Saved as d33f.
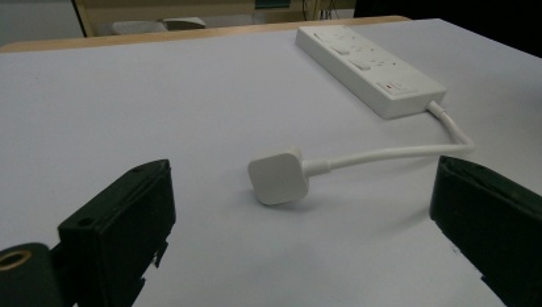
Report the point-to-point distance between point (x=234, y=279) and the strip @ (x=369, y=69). 27.7 cm.
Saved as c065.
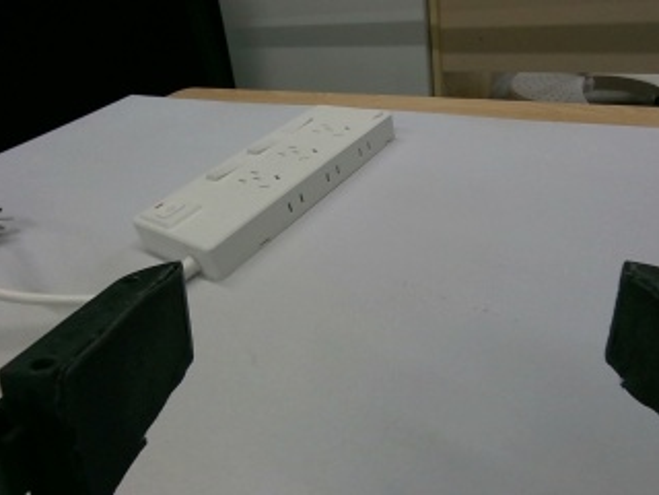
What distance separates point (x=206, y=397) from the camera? 21.2 cm.
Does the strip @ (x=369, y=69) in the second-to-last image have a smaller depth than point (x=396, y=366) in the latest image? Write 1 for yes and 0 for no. 0
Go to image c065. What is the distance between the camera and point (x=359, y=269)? 26.5 cm.
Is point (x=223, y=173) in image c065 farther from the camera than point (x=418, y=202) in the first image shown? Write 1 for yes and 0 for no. 1
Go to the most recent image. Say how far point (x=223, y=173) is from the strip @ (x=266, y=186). 4.7 cm.
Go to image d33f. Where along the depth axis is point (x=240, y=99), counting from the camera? 30.5 cm.
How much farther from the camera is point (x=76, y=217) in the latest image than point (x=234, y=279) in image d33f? 22.9 cm.
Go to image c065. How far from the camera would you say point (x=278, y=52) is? 176.9 cm.
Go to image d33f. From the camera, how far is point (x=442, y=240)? 19.3 cm.
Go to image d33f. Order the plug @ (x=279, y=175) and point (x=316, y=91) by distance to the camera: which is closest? The plug @ (x=279, y=175).
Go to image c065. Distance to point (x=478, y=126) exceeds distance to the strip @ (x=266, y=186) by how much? 7.5 cm.
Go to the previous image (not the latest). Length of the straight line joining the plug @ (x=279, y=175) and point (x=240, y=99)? 14.3 cm.
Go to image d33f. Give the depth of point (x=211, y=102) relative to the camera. 29.5 cm.
